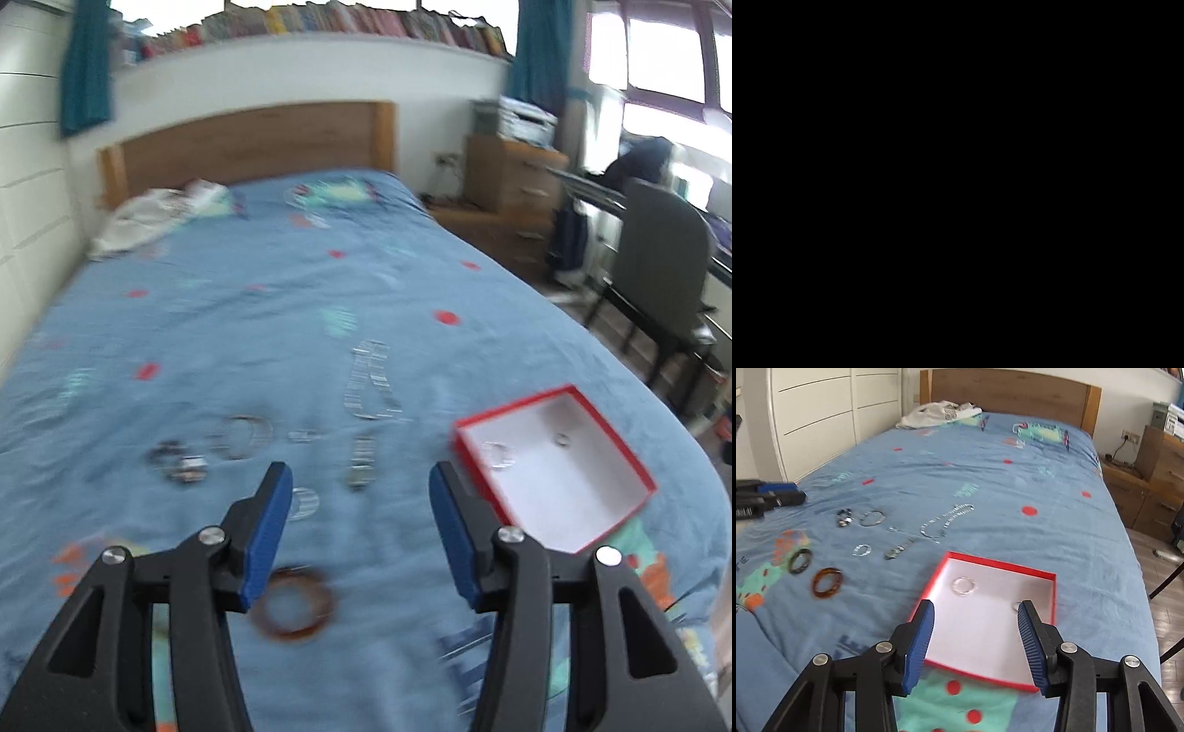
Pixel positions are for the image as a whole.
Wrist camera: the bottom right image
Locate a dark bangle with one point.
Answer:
(800, 561)

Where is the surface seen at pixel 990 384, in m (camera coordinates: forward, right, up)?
(1.440, 0.221, 1.374)

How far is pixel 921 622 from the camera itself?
94mm

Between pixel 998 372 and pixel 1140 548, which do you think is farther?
pixel 998 372

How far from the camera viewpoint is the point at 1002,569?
0.39m

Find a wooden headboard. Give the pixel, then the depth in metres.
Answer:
(1010,390), 1.413 metres

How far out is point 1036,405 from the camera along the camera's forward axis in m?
1.41

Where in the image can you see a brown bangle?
(827,582)

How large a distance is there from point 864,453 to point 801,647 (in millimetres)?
1014

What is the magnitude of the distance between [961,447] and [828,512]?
70.3 cm

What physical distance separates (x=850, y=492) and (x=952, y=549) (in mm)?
445

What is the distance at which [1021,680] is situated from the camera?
0.861ft

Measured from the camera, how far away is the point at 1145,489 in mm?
1149

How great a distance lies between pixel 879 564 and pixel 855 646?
178 millimetres

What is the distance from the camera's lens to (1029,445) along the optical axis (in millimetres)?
1095

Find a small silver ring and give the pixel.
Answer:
(1015, 606)

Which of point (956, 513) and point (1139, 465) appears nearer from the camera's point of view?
point (956, 513)

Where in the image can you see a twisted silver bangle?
(964, 585)

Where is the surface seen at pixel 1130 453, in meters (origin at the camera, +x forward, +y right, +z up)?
(1.342, 1.447, 0.834)

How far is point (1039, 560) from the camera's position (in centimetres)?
44.0

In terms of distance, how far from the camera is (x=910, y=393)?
1.78 meters

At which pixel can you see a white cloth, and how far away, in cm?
(935, 411), 140.1 cm

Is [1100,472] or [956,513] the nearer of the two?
[956,513]
